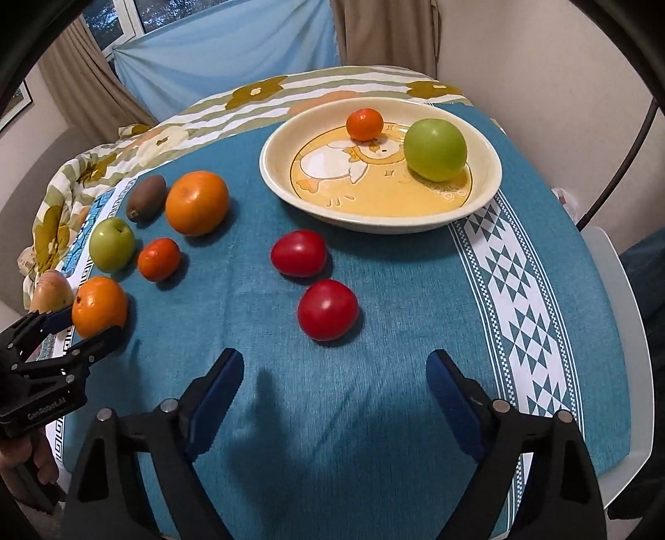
[request] How far away does the point at (200, 371) sit from the point where this was shot?
(A) 14 centimeters
(B) 8 centimeters
[reply] A
[request] How far away does the point at (215, 456) sit from the point where this was shot?
(A) 6 centimeters
(B) 11 centimeters
[reply] B
[request] How far away does the point at (445, 445) sit from the point where this was shot?
(A) 5 centimeters
(B) 11 centimeters
(C) 1 centimeter
(D) 2 centimeters
[reply] B
[request] How far away does the point at (333, 466) sit from the point where this was shot?
(A) 19 centimeters
(B) 6 centimeters
(C) 11 centimeters
(D) 4 centimeters
[reply] C
